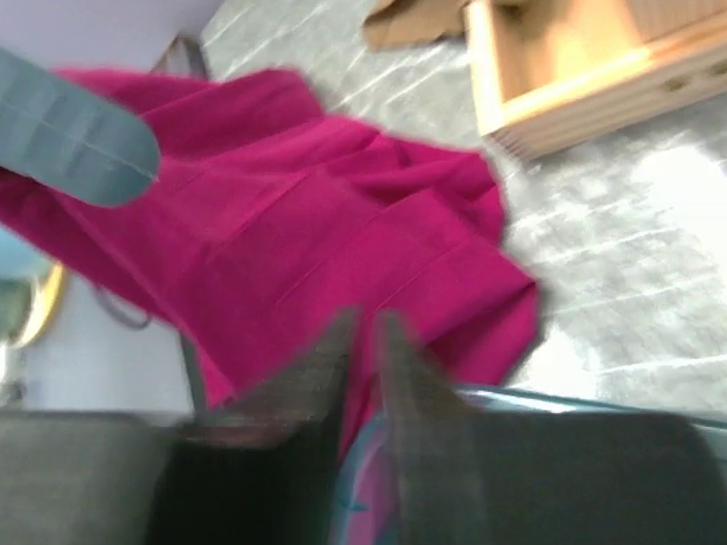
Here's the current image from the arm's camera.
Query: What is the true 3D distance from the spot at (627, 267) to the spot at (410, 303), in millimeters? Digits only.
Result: 130
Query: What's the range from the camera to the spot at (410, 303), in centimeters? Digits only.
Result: 30.3
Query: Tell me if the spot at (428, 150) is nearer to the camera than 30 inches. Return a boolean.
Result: true
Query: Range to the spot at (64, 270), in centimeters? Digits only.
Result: 83.3
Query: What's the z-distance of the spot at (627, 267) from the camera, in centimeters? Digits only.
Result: 31.2
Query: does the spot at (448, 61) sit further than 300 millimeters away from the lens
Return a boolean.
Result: true
